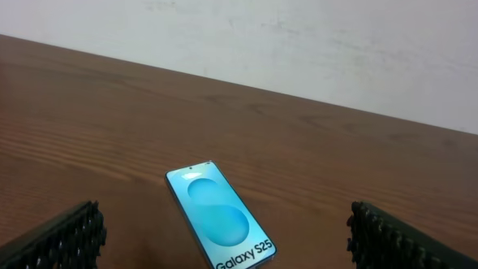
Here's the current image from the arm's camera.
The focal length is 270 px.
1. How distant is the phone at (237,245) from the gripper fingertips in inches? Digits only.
7.3
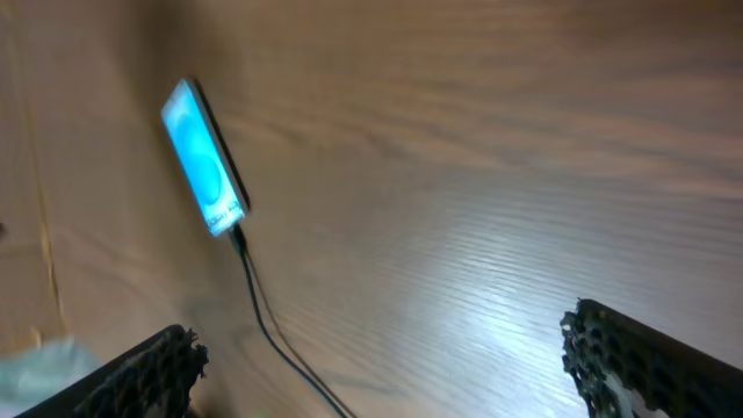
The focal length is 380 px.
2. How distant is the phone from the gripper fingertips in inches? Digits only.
13.7
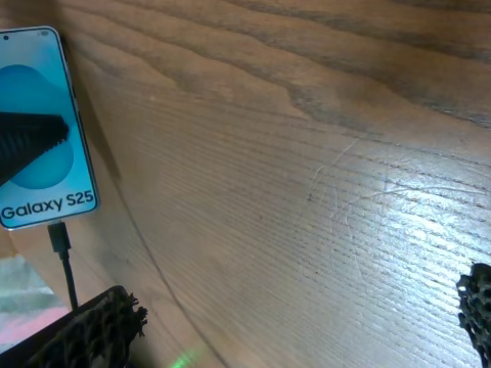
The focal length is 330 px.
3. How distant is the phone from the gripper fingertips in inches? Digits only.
10.8
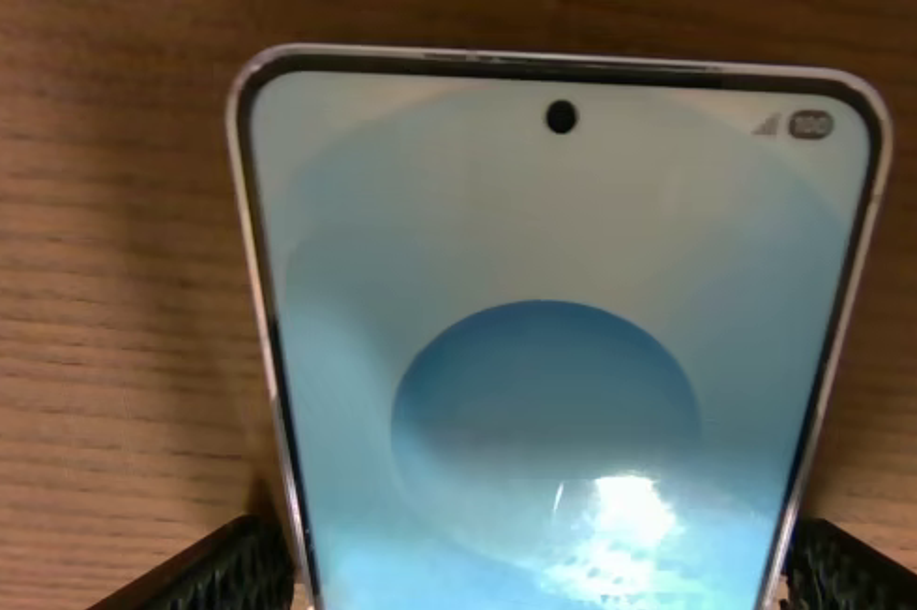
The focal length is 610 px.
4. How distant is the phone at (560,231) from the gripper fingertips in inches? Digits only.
2.1
